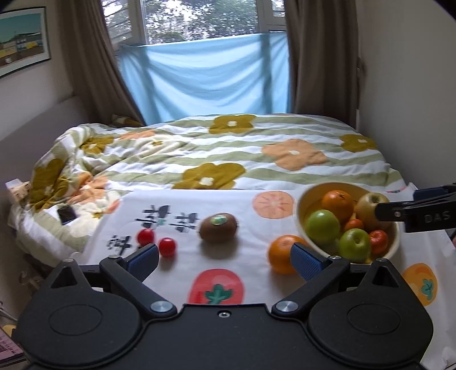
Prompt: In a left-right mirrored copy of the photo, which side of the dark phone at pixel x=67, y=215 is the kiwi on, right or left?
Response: left

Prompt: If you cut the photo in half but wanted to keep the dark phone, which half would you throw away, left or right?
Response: right

